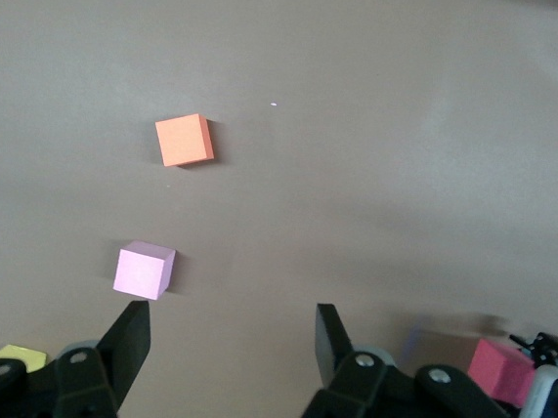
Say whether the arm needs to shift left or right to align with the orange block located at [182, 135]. left
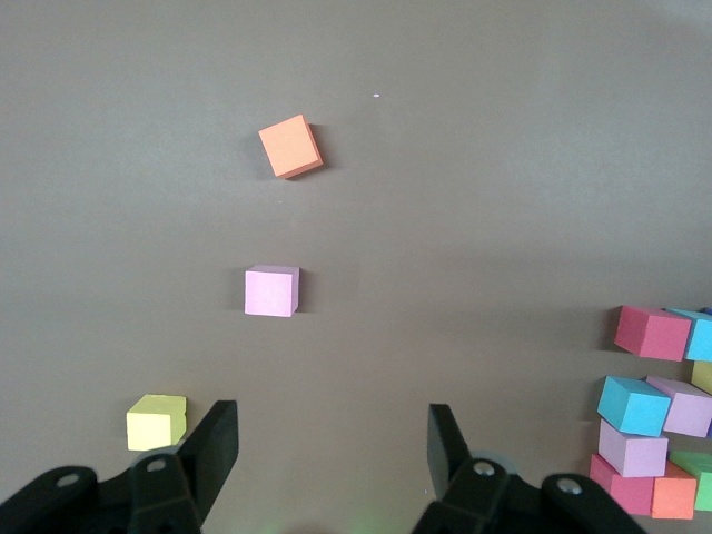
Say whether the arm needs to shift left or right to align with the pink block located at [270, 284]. left
